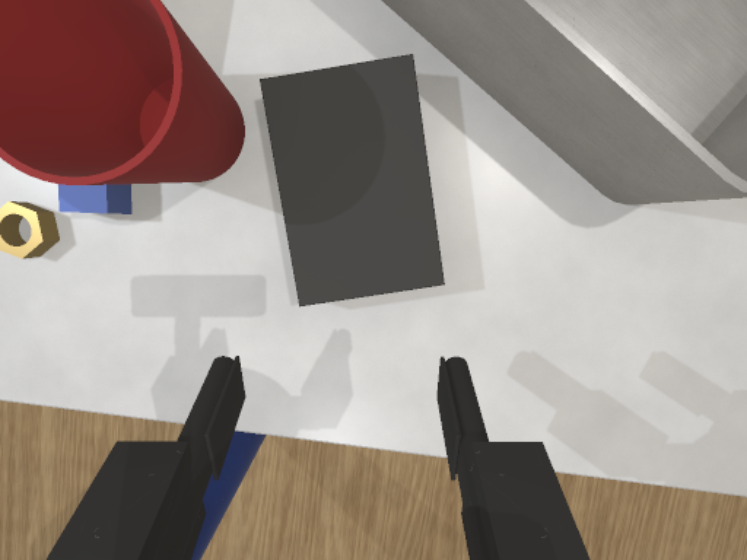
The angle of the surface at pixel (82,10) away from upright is 5°.
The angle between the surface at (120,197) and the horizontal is 90°.
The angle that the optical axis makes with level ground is 83°.
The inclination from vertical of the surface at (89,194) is 90°.
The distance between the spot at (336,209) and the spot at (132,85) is 14.2 cm.
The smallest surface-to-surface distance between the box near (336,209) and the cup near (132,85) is 1.8 cm.
